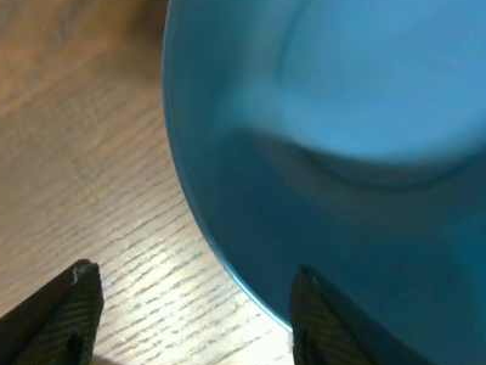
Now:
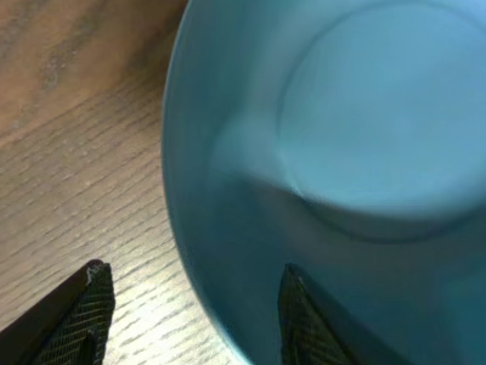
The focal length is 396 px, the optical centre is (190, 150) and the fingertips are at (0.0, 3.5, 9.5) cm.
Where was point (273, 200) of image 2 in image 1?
[275, 148]
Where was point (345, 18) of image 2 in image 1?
out of view
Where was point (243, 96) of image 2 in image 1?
[242, 58]
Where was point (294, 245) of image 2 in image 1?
[300, 198]
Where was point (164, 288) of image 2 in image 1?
[174, 240]
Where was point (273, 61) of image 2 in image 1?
[271, 18]
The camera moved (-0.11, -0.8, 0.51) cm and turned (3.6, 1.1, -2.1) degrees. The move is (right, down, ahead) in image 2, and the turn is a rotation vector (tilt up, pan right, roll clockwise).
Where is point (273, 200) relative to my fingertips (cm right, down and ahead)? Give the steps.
Same point in image 1: (275, 148)
Lens distortion: small
Corrected for the turn = (275, 148) rotated by (-3.6, -1.1, 2.1) degrees = (267, 176)
Shift in y = 176 − 200 = -24 px
Pixels from centre = 176 − 150 = 26 px
Depth = (focal length × move down − pixels from centre × move ahead) ÷ shift = (396 × (-0.8) − 26 × 0.51) ÷ (-24) = (-316.8 − 13.26) ÷ (-24) = -330.06 ÷ (-24) = 13.8 cm
Right of the camera = (x − centre x) × depth ÷ focal length = (273 − 190) × 13.8 ÷ 396 = 2.9 cm
Down from the camera = (y − centre y) × depth ÷ focal length = (200 − 150) × 13.8 ÷ 396 = 1.7 cm
Offset = (right, down, depth) − fingertips = (2.9, 1.7, 13.8) − (0.0, 3.5, 9.5) = (2.9, -1.8, 4.3) cm
Between the fingers? no
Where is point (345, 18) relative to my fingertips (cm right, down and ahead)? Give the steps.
Same point in image 1: out of view, so can't triangulate
Depth by eye ≈ 14.1 cm
Right of the camera = (x − centre x) × depth ÷ focal length = (345 − 190) × 14.1 ÷ 396 = 5.5 cm
Down from the camera = (y − centre y) × depth ÷ focal length = (18 − 150) × 14.1 ÷ 396 = -4.7 cm
Offset = (right, down, depth) − fingertips = (5.5, -4.7, 14.1) − (0.0, 3.5, 9.5) = (5.5, -8.2, 4.6) cm
Between the fingers? no
